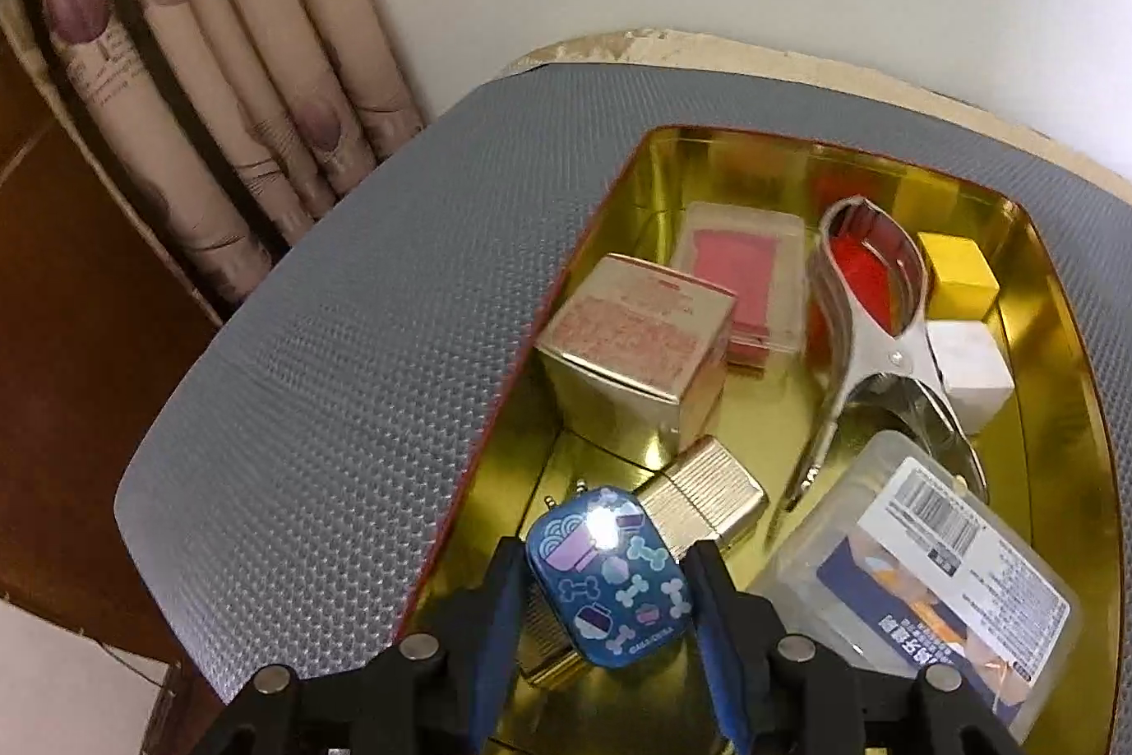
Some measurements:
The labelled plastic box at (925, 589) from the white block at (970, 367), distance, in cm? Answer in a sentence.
The estimated distance from the white block at (970, 367) to the labelled plastic box at (925, 589) is 8.4 cm.
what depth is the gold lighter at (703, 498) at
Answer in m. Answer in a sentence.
The camera sees the gold lighter at (703, 498) at a depth of 0.139 m.
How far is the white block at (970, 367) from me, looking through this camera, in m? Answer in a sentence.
Along the camera's viewing axis, the white block at (970, 367) is 0.139 m out.
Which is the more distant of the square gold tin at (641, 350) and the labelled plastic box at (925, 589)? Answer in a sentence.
Seen from the camera, of the square gold tin at (641, 350) and the labelled plastic box at (925, 589) the further one is the square gold tin.
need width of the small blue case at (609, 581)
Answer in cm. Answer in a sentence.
A grasp on the small blue case at (609, 581) requires a jaw opening of about 2.9 cm.
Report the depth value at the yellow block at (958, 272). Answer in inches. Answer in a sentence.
The yellow block at (958, 272) sits 6.3 in from the camera.
